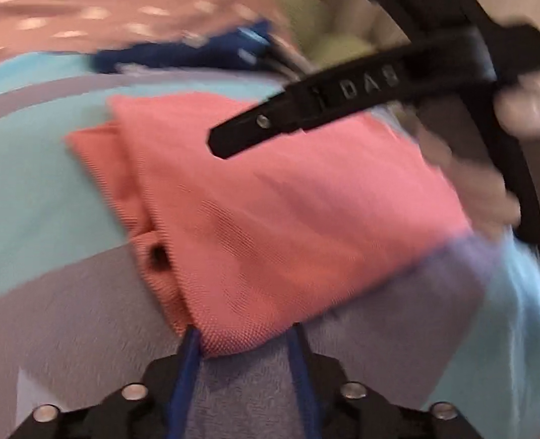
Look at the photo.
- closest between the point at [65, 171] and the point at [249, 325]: The point at [249, 325].
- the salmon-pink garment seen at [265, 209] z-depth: 8 inches.
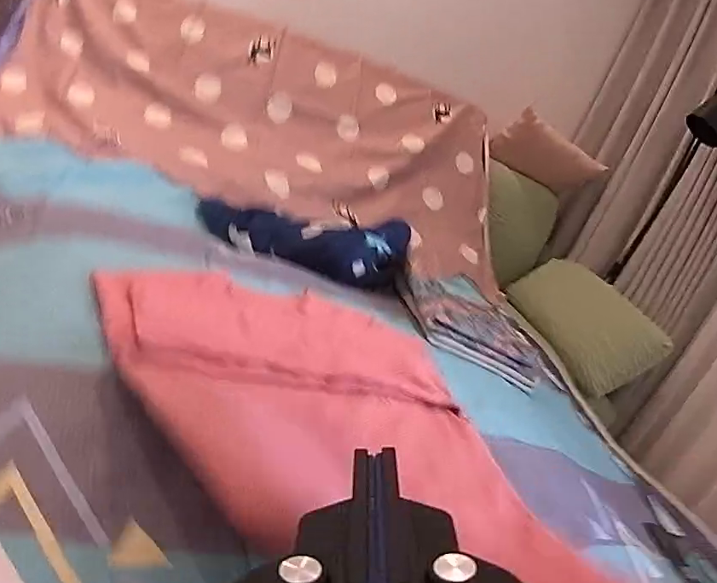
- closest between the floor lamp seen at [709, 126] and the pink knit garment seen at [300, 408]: The pink knit garment.
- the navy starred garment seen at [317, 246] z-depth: 32 inches.
